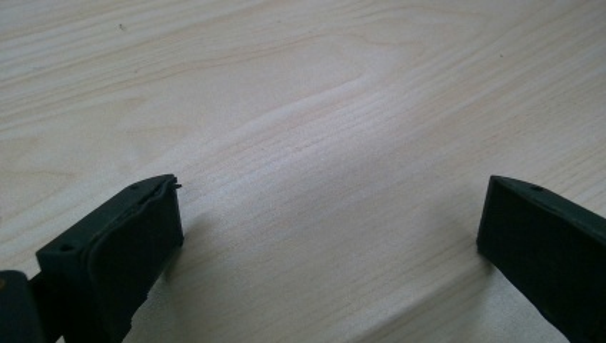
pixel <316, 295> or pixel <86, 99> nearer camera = Pixel <316, 295>.
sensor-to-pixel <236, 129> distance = 115 millimetres.
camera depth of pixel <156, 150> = 111 millimetres.
